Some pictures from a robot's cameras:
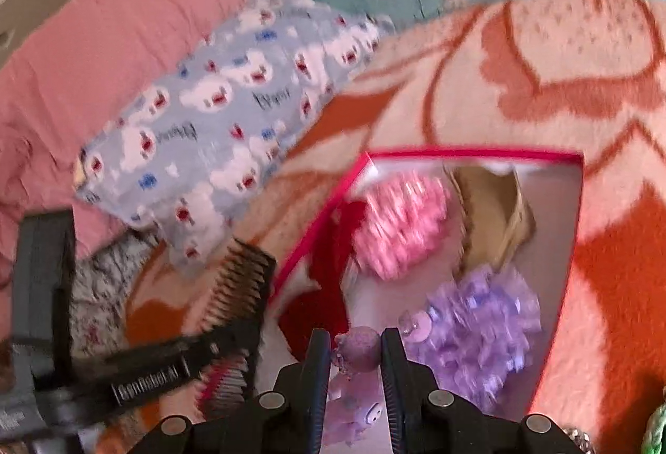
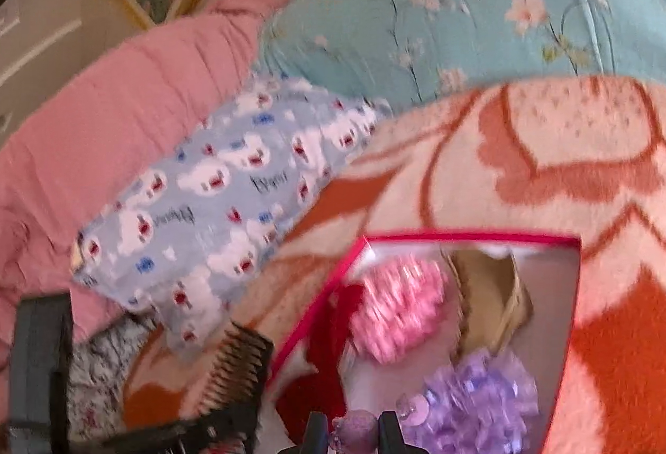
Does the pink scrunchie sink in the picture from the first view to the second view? Yes
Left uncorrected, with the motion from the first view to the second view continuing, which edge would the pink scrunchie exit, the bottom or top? Bottom
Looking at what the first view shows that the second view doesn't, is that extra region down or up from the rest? Down
